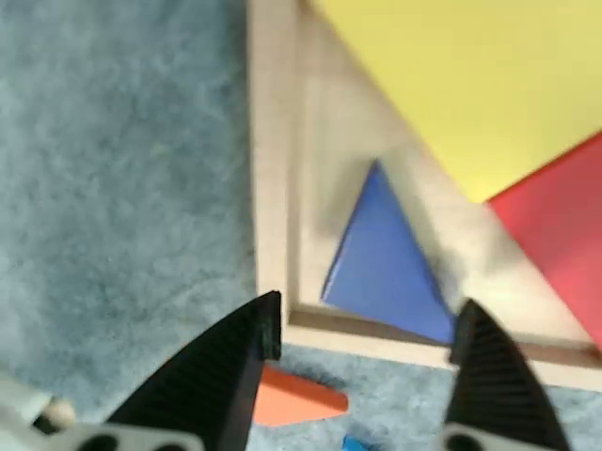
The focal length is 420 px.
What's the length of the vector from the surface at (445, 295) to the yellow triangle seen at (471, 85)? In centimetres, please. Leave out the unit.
6.8
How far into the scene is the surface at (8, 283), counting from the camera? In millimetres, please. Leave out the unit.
171
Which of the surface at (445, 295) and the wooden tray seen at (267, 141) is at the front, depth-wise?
wooden tray seen at (267, 141)
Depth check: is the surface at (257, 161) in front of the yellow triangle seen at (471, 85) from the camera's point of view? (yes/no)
No.
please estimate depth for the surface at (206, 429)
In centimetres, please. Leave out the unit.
7.7
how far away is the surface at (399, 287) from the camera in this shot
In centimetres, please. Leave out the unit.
12.8
